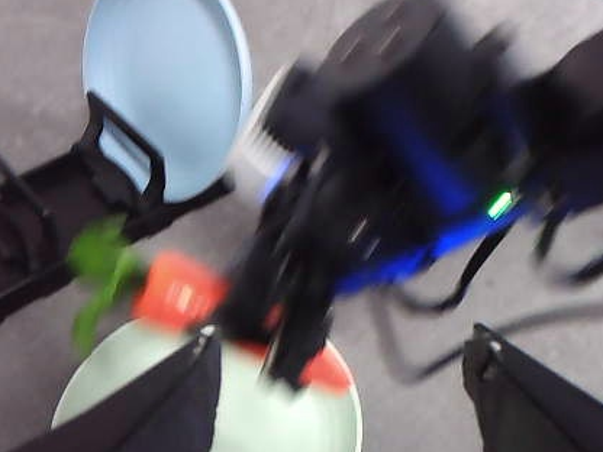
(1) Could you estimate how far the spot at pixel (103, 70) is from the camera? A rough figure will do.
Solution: 24 inches
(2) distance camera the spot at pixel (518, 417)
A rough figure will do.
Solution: 4 inches
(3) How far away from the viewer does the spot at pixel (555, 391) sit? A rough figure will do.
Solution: 4 inches
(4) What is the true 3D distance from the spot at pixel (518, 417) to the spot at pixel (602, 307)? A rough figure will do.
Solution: 19 inches
